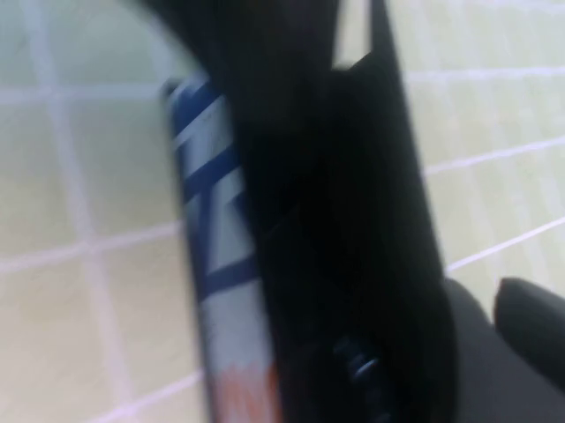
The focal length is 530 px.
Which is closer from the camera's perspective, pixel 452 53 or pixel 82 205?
pixel 82 205

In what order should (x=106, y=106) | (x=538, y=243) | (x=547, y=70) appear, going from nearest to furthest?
1. (x=106, y=106)
2. (x=538, y=243)
3. (x=547, y=70)

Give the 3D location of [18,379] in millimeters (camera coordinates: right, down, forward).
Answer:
(-69, 41, 143)

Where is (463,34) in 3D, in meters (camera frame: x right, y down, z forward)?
(0.123, -0.127, 0.365)

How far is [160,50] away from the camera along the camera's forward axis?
0.19 meters

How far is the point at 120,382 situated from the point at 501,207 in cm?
24.7

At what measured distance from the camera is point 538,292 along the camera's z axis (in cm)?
10.7

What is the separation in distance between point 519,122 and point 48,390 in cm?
33.5

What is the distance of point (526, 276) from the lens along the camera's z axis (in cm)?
30.6

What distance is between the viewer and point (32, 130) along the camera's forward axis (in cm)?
16.1

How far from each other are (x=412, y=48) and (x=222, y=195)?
22.5cm

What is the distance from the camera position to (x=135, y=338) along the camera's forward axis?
0.16 m

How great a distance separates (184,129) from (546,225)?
0.840 ft

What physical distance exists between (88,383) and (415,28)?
0.28 meters

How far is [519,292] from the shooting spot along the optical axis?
107 millimetres

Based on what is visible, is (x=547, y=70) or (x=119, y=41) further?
(x=547, y=70)

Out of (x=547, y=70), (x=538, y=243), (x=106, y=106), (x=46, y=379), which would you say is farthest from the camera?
(x=547, y=70)

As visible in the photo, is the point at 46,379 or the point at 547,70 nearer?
the point at 46,379

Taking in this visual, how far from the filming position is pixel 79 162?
16.6 cm

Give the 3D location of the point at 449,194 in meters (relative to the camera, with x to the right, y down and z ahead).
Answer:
(0.094, -0.016, 0.298)

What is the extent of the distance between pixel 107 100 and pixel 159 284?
6.3 cm

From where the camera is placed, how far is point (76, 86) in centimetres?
17.2

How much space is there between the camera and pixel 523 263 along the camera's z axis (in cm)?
30.8
